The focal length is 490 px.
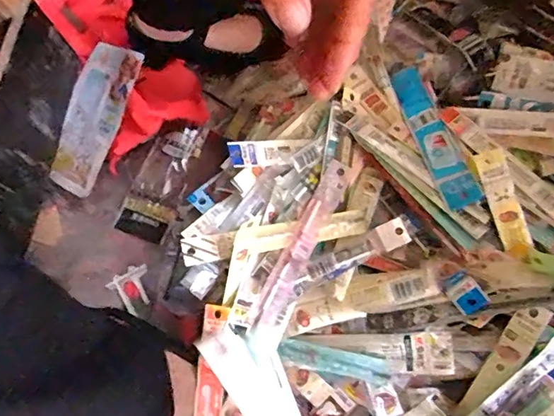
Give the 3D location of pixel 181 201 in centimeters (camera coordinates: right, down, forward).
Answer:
(-11.2, -0.7, 58.5)

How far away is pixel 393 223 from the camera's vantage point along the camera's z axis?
1.543 ft

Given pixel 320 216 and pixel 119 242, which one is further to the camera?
pixel 119 242

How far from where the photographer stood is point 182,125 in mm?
626

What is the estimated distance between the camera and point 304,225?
46.8 centimetres

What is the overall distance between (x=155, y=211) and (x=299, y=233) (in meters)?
0.203

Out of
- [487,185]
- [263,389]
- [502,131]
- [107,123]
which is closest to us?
[263,389]

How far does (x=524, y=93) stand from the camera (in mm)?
480

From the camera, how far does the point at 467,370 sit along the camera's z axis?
0.448 metres

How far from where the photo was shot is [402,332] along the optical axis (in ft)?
1.431

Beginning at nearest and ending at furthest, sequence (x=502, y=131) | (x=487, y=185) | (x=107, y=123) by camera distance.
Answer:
(x=487, y=185), (x=502, y=131), (x=107, y=123)

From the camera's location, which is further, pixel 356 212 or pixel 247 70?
pixel 247 70

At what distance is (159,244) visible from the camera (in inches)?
22.54

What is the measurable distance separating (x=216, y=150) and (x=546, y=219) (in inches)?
14.33

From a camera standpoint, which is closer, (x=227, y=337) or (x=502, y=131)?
(x=227, y=337)

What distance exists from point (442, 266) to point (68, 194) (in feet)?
1.410

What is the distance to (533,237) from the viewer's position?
1.480ft

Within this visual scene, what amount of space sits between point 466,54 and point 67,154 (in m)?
0.470

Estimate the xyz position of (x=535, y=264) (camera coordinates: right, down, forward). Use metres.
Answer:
(0.234, 0.052, 0.433)

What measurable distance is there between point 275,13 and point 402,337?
12.73 inches

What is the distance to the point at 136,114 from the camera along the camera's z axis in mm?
554

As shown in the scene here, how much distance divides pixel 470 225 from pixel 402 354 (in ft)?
0.439

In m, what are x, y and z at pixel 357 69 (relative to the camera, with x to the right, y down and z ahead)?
(0.087, -0.149, 0.524)
